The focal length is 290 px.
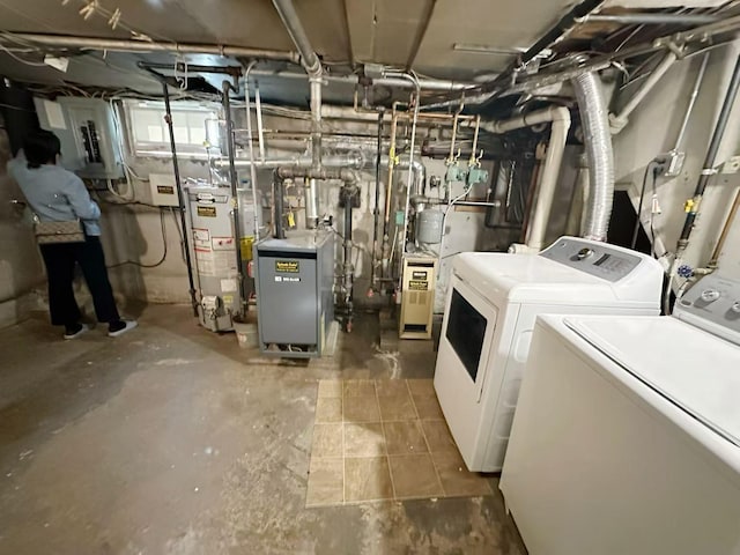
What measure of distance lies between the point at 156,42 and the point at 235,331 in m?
2.32

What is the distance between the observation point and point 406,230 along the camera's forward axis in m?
3.16

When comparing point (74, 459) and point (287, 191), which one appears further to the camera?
point (287, 191)

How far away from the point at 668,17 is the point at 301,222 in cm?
305

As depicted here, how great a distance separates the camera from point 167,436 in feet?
5.89

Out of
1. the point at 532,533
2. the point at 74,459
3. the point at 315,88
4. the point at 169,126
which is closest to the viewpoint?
the point at 532,533

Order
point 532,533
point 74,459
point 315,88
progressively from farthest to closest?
point 315,88 > point 74,459 > point 532,533

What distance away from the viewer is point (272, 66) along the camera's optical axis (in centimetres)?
222

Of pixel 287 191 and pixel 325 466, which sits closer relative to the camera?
pixel 325 466

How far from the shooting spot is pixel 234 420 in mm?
1940

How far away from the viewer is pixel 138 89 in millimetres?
2961

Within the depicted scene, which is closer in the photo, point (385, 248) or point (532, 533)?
point (532, 533)

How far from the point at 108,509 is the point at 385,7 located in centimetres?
279

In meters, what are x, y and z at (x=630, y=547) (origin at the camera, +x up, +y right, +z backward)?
(-0.69, 0.67, -0.75)

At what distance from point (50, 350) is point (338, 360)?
251cm

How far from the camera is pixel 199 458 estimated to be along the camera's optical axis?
1.67 meters

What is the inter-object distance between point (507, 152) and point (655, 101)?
1.28 meters

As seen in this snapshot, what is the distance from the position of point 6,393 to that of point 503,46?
4064mm

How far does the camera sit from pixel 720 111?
1553mm

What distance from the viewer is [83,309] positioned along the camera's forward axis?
3223 mm

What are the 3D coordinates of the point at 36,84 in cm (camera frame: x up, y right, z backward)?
(184, -319, -280)

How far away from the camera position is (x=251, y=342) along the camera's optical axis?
274 centimetres

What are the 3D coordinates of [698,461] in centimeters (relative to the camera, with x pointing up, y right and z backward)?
(-38, 68, -61)
